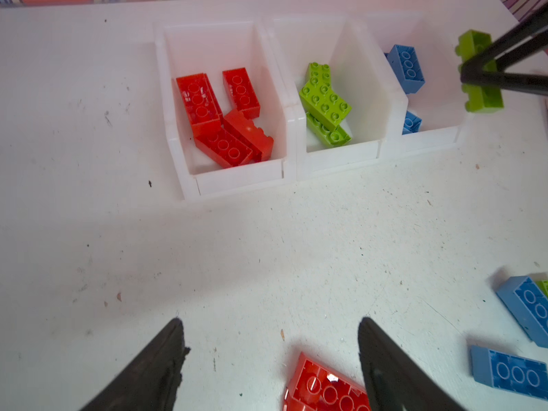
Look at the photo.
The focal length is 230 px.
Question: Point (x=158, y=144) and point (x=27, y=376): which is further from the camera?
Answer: point (x=158, y=144)

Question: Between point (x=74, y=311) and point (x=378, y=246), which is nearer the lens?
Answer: point (x=74, y=311)

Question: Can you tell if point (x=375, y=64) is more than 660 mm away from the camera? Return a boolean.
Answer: false

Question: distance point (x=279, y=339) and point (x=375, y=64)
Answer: about 302 mm

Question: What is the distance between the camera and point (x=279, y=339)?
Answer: about 233 mm

